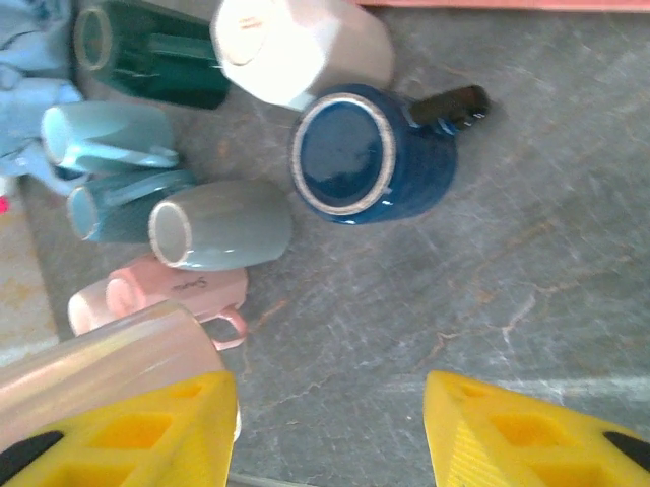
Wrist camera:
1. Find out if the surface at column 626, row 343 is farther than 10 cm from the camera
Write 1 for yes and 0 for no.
1
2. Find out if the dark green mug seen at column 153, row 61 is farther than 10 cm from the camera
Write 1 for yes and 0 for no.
1
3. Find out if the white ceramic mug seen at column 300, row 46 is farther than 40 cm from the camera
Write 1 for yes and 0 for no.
0
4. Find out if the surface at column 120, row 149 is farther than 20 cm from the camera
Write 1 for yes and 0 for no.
1
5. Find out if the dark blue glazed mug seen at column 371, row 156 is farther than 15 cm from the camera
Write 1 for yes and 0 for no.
1
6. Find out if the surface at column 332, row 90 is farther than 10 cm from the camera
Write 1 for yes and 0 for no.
1
